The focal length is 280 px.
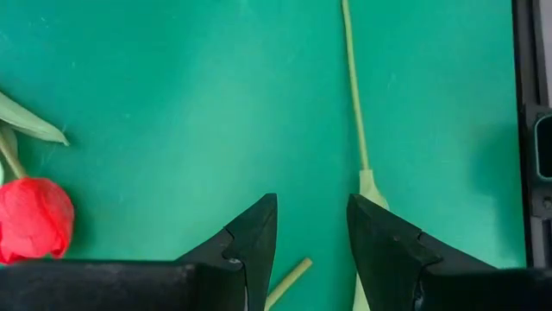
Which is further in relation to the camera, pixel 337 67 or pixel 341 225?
pixel 337 67

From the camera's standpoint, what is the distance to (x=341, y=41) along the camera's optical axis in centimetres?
20.6

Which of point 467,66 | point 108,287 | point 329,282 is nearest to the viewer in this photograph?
point 108,287

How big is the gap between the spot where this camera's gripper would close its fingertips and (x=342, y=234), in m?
0.07

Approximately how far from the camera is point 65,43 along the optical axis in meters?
0.18

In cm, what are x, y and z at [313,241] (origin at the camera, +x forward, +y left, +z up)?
(16.5, -2.1, -4.9)

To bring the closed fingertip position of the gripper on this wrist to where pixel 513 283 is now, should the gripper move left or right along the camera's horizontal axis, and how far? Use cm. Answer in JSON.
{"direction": "right", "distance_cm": 2.1}

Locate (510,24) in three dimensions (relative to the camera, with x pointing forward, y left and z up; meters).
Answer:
(0.226, -0.189, 0.109)

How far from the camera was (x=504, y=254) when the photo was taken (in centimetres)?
17.5

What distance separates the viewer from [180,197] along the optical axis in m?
0.17

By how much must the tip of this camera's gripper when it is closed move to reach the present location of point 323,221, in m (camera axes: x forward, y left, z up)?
(0.059, -0.017, -0.019)

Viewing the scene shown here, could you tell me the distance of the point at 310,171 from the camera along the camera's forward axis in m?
0.18

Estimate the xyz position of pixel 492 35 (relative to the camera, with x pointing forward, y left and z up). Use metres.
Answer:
(0.222, -0.171, 0.098)

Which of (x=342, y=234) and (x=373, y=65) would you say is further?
(x=373, y=65)

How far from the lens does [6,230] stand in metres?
0.13

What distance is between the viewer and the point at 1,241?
128 mm

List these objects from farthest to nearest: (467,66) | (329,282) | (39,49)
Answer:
(467,66), (39,49), (329,282)

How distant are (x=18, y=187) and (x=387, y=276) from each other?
0.17 metres

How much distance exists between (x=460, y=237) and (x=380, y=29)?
15.7cm

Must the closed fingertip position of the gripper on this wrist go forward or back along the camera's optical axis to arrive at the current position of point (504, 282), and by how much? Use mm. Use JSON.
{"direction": "back", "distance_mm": 72}

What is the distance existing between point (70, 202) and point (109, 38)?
4.41 inches

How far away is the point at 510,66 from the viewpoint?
0.704 ft

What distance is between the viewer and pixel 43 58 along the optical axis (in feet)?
0.59

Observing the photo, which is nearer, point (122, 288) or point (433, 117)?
point (122, 288)

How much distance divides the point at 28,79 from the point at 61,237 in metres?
0.11

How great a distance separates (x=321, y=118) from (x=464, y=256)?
0.447 feet

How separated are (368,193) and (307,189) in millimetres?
37
